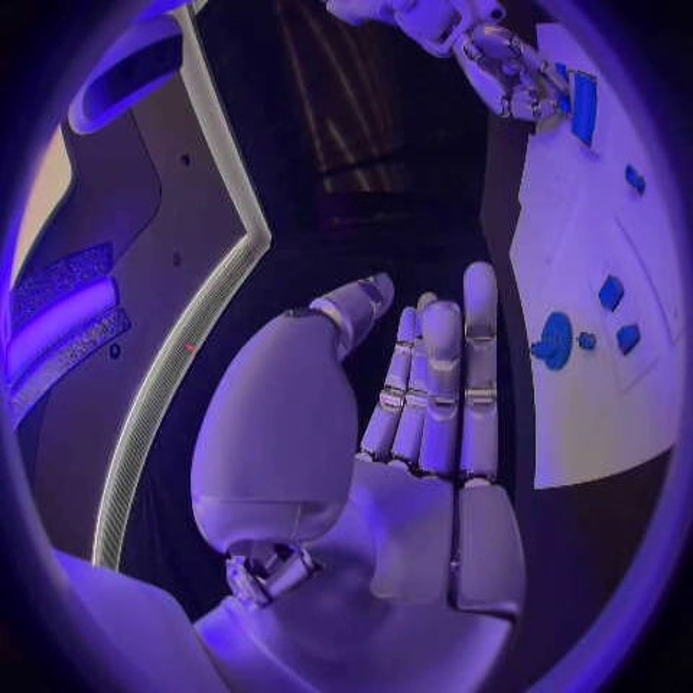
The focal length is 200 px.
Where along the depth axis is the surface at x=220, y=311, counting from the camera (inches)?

Approx. 46.9 inches

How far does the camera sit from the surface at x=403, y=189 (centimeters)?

Approx. 108.8 centimeters

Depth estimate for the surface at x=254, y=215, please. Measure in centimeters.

Approx. 125.3 centimeters

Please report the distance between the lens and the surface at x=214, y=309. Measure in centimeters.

Approx. 116.1 centimeters

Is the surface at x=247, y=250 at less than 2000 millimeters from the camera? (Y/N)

Y

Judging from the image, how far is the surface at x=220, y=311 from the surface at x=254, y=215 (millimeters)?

Approx. 620 millimeters

